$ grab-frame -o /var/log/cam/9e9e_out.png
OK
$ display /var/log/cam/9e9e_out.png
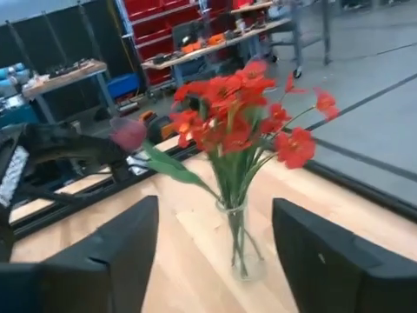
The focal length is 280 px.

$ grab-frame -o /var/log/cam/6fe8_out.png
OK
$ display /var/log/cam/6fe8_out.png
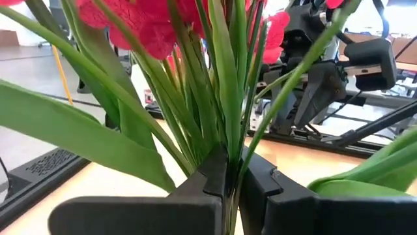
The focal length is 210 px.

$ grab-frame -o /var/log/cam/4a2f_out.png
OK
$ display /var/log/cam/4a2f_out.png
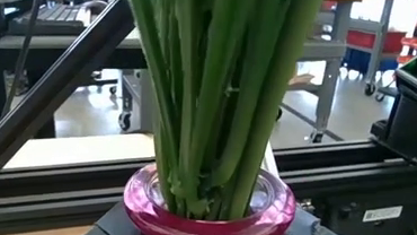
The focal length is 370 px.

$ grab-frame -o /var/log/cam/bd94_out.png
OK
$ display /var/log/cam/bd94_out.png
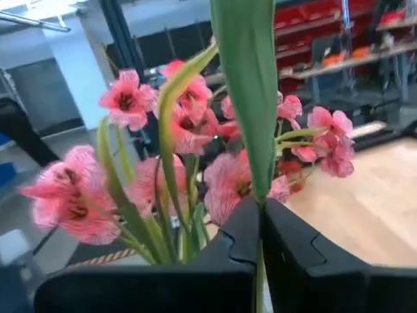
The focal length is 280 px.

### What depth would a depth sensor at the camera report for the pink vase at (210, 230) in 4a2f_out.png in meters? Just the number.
0.07

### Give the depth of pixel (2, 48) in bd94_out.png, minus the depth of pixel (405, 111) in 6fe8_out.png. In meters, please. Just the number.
3.94

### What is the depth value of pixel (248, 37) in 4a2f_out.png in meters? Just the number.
0.07

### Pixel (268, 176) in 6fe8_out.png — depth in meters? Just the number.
0.07

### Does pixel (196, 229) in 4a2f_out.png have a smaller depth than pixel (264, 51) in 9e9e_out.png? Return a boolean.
true

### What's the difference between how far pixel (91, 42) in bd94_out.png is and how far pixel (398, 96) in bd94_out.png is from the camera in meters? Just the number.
1.16

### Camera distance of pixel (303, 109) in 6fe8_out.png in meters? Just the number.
0.25

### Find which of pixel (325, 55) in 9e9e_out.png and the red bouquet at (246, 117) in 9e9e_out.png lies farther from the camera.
pixel (325, 55) in 9e9e_out.png

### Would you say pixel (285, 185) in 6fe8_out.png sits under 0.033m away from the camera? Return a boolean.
false

